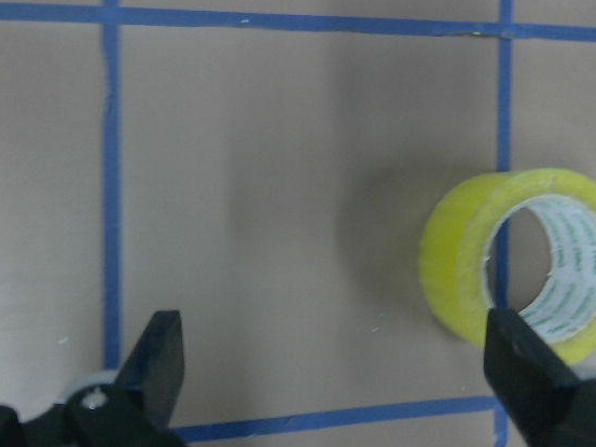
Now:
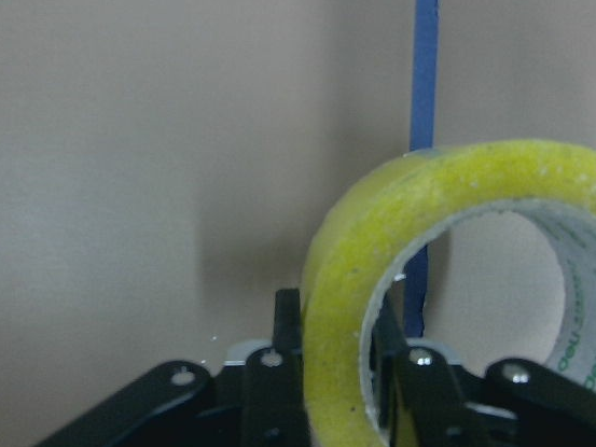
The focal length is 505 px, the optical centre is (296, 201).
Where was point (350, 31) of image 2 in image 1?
[458, 125]
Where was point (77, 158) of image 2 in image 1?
[306, 207]
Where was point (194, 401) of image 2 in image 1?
on the gripper
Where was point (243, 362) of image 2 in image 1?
on the gripper
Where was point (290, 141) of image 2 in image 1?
[425, 192]
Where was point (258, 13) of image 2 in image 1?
[405, 118]
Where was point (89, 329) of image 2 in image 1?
[313, 307]
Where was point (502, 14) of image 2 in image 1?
[547, 109]
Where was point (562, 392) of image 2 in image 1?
on the gripper
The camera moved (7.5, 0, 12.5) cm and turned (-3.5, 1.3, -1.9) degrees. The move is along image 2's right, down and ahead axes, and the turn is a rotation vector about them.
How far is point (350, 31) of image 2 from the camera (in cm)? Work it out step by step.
Same point in image 1: (458, 125)
Lens distortion: small
With the camera's turn undone = (458, 125) rotated by (3.5, -1.3, 1.9) degrees = (450, 99)
Parallax in x = 450 - 350 = 100 px
Pixels from centre = 450 - 296 = 154 px
Depth = (focal length · move right - pixels from centre · move ahead) / parallax = (505 · 7.5 - 154 · 12.5) / 100 = (3787.5 - 1925) / 100 = 1862.5 / 100 = 18.6 cm
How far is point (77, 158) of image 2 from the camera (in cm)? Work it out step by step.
Same point in image 1: (306, 207)
Lens distortion: small
With the camera's turn undone = (306, 207) rotated by (3.5, -1.3, 1.9) degrees = (295, 176)
Parallax in x = 295 - 77 = 218 px
Pixels from centre = 295 - 296 = -1 px
Depth = (focal length · move right - pixels from centre · move ahead) / parallax = (505 · 7.5 - (-1) · 12.5) / 218 = (3787.5 - (-12.5)) / 218 = 3800 / 218 = 17.4 cm
